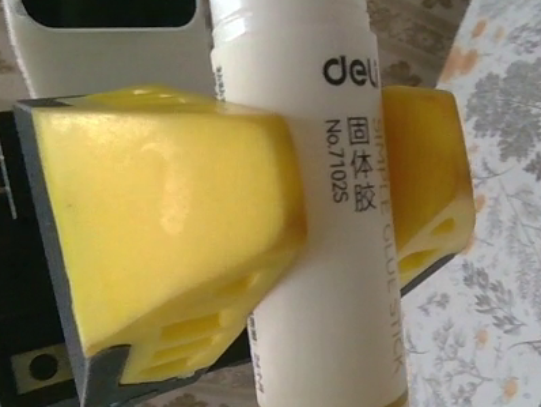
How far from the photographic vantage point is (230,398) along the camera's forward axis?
824mm

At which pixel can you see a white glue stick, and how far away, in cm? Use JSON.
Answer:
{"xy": [328, 233], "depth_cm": 7.2}

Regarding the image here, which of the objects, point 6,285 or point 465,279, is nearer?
point 6,285

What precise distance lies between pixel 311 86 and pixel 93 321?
4.2 cm

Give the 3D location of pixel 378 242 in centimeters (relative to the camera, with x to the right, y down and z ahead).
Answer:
(1.6, 0.6, 7.5)

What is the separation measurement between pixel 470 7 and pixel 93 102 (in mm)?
655

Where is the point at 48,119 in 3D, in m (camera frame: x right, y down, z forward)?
(-0.029, -0.011, 0.073)

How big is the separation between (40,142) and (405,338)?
1.818ft

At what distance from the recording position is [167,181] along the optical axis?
65 mm

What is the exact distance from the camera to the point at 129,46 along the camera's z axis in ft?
0.46

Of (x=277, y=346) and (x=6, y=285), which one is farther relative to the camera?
(x=6, y=285)

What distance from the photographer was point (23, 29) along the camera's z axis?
5.07 inches

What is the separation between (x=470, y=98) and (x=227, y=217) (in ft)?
1.91

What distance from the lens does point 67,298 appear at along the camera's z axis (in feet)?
0.25

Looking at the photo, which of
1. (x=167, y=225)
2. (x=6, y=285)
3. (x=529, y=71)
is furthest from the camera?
(x=529, y=71)

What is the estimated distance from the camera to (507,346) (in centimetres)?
42.3

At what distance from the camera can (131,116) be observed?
6.7 centimetres

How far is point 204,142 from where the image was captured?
6.3 cm
